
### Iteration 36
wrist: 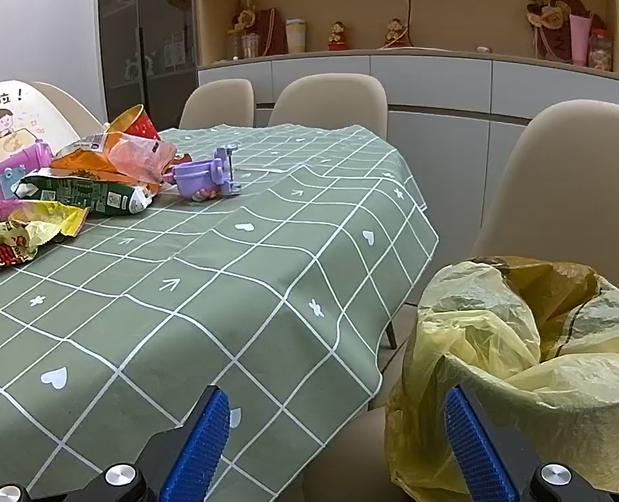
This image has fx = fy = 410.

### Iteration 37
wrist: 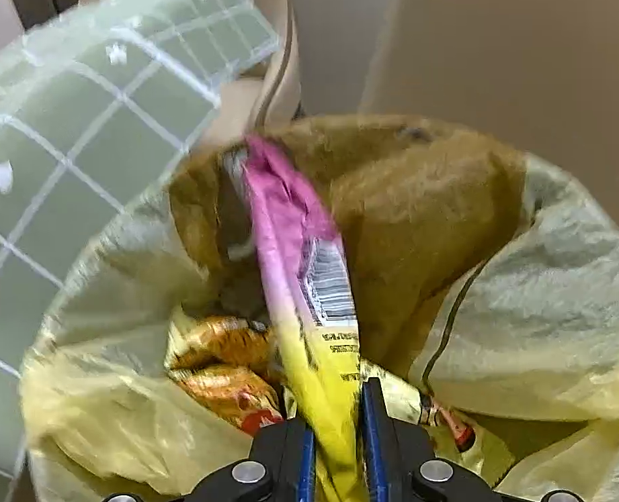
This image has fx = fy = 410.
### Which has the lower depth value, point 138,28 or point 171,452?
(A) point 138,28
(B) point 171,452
B

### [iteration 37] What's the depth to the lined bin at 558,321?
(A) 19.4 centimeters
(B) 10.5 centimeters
B

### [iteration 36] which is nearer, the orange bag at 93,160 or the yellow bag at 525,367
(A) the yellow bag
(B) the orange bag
A

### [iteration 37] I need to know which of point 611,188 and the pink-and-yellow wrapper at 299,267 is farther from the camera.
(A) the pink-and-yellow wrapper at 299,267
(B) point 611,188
B

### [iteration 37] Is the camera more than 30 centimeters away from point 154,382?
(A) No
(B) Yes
A

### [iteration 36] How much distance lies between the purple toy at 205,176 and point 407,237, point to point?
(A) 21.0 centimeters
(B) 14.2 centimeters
A

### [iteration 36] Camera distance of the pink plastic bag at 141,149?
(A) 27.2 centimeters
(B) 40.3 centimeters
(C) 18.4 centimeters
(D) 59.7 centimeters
B

